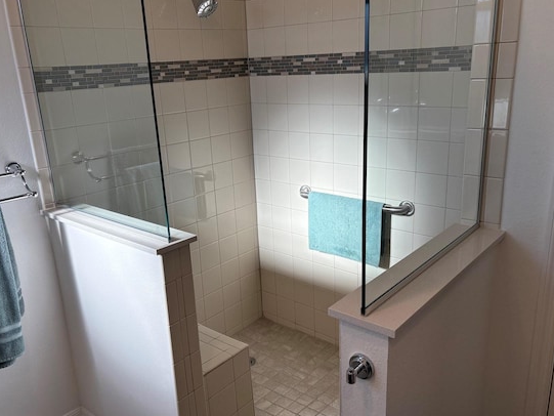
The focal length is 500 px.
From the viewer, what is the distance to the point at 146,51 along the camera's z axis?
140 cm

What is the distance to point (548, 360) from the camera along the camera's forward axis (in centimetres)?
166

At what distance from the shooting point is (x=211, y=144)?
2.58 meters

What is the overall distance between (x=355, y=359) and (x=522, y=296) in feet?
2.59

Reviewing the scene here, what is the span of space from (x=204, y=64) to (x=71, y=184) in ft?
3.15

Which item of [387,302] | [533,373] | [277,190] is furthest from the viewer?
[277,190]

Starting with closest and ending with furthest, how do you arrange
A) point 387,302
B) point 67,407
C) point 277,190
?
point 387,302
point 67,407
point 277,190

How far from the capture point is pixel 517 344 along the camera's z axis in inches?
67.2

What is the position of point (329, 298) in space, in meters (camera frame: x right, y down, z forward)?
(0.29, 0.50, 2.72)

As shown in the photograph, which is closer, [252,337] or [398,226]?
[398,226]

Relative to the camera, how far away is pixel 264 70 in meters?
2.64

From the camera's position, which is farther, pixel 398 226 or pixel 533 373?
pixel 533 373

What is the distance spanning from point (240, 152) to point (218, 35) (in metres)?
0.62

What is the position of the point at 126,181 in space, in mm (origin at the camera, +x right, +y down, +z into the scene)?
(-511, -89, 1671)

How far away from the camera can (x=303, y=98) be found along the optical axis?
8.29 feet

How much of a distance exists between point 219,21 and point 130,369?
171cm

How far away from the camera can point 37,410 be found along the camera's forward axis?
2.05m

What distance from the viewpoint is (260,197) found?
289 centimetres

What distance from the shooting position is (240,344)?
205 centimetres

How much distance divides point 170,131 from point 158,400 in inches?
48.8

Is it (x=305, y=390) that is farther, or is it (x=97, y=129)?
(x=305, y=390)

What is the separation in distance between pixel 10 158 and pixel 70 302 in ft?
2.01

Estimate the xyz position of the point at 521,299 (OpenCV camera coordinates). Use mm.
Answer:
(813, 305, 1660)
